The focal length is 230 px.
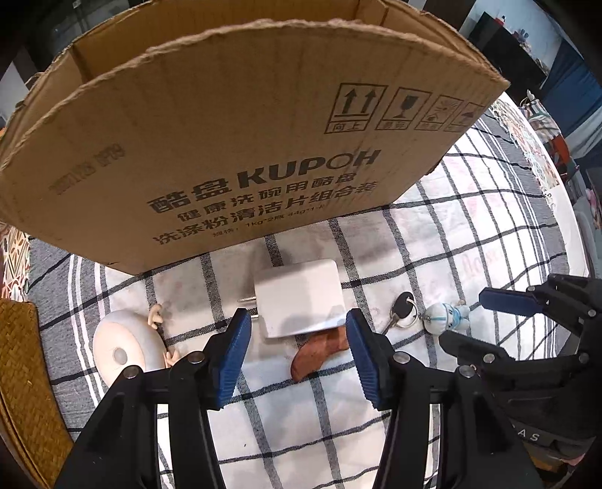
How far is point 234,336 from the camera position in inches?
3.63

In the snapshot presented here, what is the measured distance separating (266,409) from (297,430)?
3.0 cm

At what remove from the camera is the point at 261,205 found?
0.383 ft

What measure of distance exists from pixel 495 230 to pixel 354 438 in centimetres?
27.5

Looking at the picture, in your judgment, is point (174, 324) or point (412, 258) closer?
point (174, 324)

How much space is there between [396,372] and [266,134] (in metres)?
0.092

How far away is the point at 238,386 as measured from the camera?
14.6cm

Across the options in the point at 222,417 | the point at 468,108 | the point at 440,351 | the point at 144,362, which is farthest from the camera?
the point at 440,351

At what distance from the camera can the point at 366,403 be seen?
0.494ft

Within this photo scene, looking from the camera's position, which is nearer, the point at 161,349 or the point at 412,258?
the point at 161,349

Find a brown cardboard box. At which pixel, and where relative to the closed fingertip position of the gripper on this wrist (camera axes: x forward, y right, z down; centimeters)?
(240, 124), offset (-7.3, -1.6, -7.3)

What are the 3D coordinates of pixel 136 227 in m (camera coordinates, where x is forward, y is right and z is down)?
(0.088, -0.076, -0.013)

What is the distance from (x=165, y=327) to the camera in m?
0.150

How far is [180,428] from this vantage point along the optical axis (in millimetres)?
43

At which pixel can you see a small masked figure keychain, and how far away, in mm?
(445, 314), 149 mm

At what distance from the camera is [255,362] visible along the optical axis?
152 mm

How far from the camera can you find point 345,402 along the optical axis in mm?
150

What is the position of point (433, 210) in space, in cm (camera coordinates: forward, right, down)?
(19.8, 13.4, -4.5)

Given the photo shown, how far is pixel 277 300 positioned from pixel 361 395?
10.3cm

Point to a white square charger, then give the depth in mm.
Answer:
(298, 298), 139 mm

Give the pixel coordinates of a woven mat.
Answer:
(26, 380)
